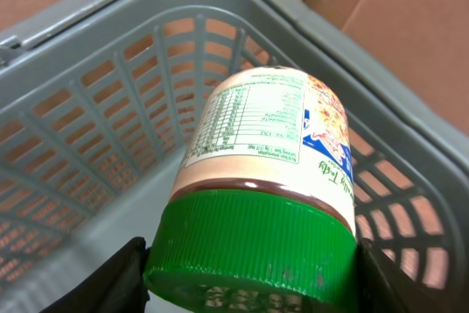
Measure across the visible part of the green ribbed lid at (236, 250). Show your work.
Physical size ≈ 6.1 cm
Endpoints: (151, 250), (354, 250)
Size in pixels = 354 - 151 = 203 px
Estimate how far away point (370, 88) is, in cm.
18.1
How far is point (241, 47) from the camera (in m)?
0.24
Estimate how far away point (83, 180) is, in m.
0.28
